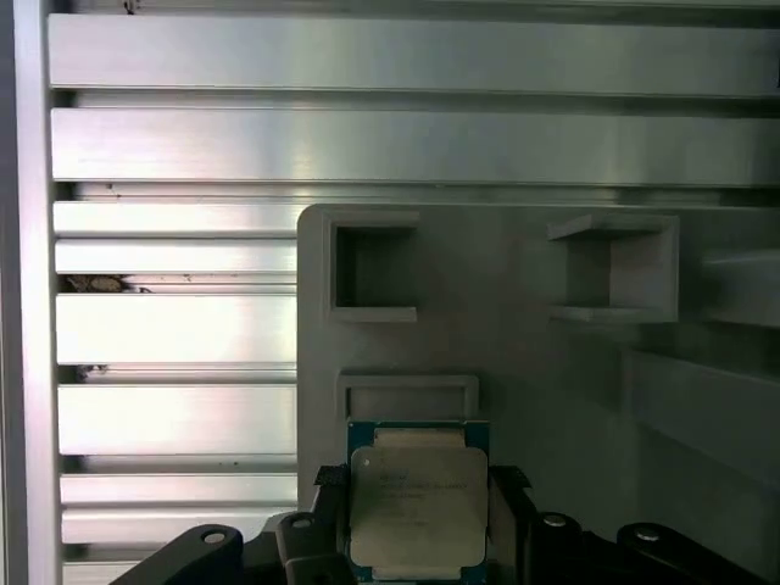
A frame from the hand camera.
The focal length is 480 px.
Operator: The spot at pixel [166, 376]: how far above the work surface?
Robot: 0.0 inches
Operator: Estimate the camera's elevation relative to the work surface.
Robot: 8.3 inches
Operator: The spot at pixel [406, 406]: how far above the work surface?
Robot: 0.7 inches
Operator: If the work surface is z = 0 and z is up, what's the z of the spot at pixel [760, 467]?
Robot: 3.1 inches
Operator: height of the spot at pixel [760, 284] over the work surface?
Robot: 1.4 inches
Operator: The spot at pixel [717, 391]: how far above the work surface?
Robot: 2.5 inches
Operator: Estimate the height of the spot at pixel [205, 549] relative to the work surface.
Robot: 4.7 inches
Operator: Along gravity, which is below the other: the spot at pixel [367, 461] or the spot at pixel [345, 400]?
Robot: The spot at pixel [345, 400]
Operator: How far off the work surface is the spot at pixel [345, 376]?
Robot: 0.7 inches
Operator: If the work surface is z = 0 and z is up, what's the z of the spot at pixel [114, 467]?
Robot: 0.0 inches
